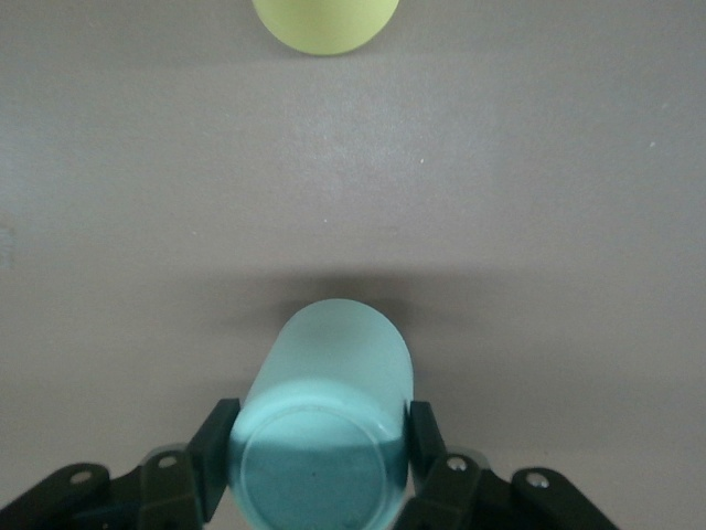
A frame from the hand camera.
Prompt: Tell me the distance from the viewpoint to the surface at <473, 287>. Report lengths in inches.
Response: Close to 8.6 inches.

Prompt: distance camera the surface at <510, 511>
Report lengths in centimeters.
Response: It's roughly 10.2 centimeters from the lens.

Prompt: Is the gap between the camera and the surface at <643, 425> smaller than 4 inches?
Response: no

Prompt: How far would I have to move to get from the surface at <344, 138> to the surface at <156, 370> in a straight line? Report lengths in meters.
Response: Roughly 0.160 meters in a straight line.

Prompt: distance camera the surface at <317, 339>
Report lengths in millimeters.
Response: Roughly 164 millimeters.

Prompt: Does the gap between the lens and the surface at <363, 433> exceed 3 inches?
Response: yes

